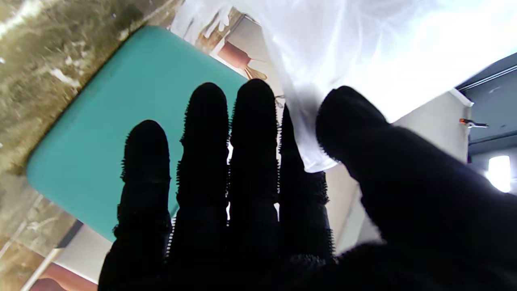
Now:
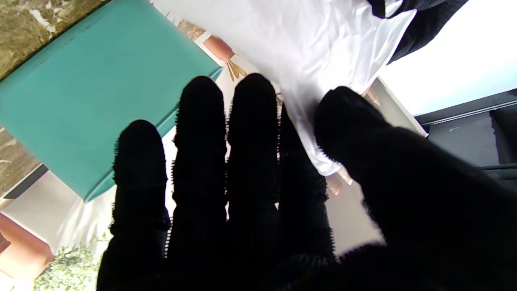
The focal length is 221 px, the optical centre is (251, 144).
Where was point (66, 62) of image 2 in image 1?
[96, 117]
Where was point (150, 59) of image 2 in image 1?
[182, 94]
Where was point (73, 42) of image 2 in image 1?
[100, 92]
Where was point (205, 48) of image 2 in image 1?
[221, 58]
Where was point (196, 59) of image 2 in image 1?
[230, 83]
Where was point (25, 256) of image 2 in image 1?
out of view
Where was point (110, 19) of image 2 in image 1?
[133, 59]
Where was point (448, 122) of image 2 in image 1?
[487, 83]
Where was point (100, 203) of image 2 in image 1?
hidden
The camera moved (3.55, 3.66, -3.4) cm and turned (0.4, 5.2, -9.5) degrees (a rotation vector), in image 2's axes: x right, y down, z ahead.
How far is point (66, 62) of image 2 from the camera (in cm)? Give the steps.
Same point in image 1: (96, 117)
Lens distortion: small
Without the rotation = (96, 117) rotated by (-0.4, -5.2, 9.5) degrees = (71, 88)
Disparity in y = 88 - 62 = 26 px
Pixels from centre = 88 - 144 = -56 px
Depth = (focal length · move down - pixels from centre · move ahead) / disparity = (221 · 3.66 - (-56) · (-3.4)) / 26 = (808.86 - 190.4) / 26 = 618.46 / 26 = 23.8 cm
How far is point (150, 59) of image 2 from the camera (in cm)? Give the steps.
Same point in image 1: (182, 94)
Lens distortion: small
Without the rotation = (182, 94) rotated by (-0.4, -5.2, 9.5) degrees = (169, 81)
Disparity in y = 81 - 59 = 22 px
Pixels from centre = 81 - 144 = -63 px
Depth = (focal length · move down - pixels from centre · move ahead) / disparity = (221 · 3.66 - (-63) · (-3.4)) / 22 = (808.86 - 214.2) / 22 = 594.66 / 22 = 27.0 cm
